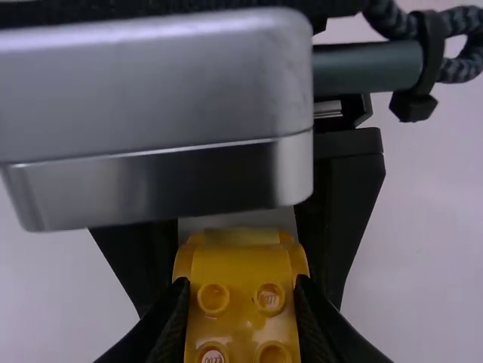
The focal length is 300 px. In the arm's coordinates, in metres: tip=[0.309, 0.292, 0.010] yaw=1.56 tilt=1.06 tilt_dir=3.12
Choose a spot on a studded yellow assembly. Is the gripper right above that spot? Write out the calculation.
Studded yellow assembly: pixel (241, 272)
Going straight down, the gripper lands at: (244, 293)
Gap right in the image ≈ 0.000 m
Gap up in the image ≈ 0.005 m
Image right, in the arm's axes = (cos(yaw), sin(yaw)) = (cos(1.56), sin(1.56)) = (0.011, 1.000)
Image up, in the arm's axes = (-sin(yaw), cos(yaw)) = (-1.000, 0.011)
Move = gap right × image right + gap up × image up = 0.000 × (0.011, 1.000) + 0.005 × (-1.000, 0.011) = (-0.005, 0.000) m
Target = tip + move = (0.309, 0.292) + (-0.005, 0.000) = (0.304, 0.292) m
Length of the move = √((-0.005)² + 0.000²) = 0.005 m
Lined up (within 0.02 m)? 0.005 < 0.02, so yes
